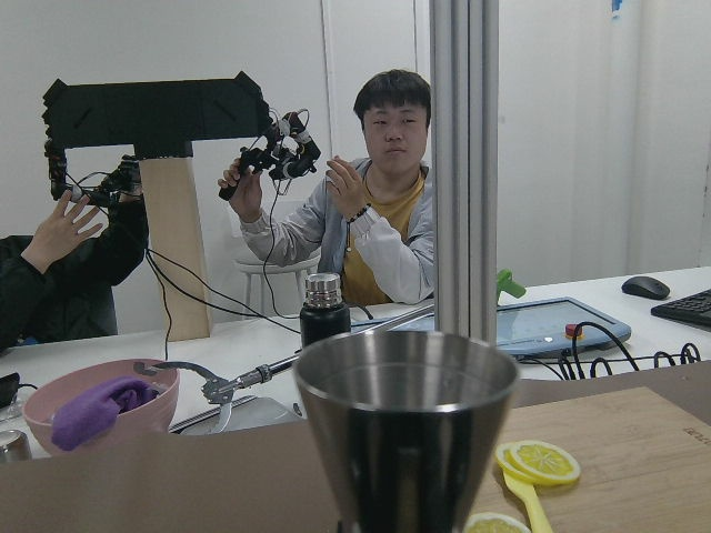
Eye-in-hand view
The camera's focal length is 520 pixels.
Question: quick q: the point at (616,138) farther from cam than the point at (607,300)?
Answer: yes

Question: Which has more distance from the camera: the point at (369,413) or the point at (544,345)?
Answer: the point at (544,345)

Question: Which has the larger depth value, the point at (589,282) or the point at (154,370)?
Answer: the point at (589,282)

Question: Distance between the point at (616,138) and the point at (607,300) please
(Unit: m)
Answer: 1.418 meters

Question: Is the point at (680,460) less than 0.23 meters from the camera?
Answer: no

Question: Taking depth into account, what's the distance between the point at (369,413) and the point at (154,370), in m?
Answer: 0.637 meters

